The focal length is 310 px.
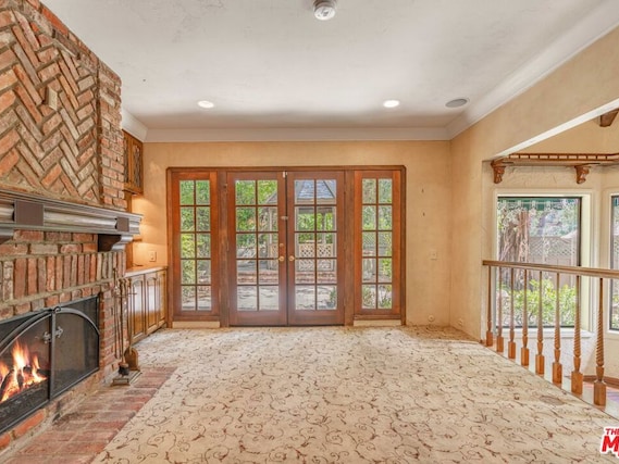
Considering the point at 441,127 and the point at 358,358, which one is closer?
the point at 358,358

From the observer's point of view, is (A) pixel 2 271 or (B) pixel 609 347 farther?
(B) pixel 609 347

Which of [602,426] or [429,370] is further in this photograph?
[429,370]

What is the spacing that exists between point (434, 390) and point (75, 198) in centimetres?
304

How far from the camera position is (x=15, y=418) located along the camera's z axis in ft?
5.69

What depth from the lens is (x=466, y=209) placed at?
3872 mm

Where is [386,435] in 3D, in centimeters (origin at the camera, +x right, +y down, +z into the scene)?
(47, 125, 192)

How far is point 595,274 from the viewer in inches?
87.6

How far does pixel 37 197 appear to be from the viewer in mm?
1595

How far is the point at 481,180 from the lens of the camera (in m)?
3.56

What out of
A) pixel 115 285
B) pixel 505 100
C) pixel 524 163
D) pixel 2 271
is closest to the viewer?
pixel 2 271

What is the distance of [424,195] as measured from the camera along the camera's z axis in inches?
168

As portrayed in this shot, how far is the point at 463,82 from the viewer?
297 centimetres

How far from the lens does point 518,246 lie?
409 centimetres

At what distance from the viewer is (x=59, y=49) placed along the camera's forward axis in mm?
2022

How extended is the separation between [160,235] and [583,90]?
14.9ft

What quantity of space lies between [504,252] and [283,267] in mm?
2896

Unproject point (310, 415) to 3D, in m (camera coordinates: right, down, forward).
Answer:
(0.01, 1.25, 2.13)

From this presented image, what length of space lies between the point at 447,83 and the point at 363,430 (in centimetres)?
302

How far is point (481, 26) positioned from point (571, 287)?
3.72 m

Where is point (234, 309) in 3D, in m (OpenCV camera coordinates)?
(-1.03, 1.05, 4.22)

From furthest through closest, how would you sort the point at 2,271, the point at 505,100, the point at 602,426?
the point at 505,100 → the point at 602,426 → the point at 2,271

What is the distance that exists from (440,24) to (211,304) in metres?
3.88
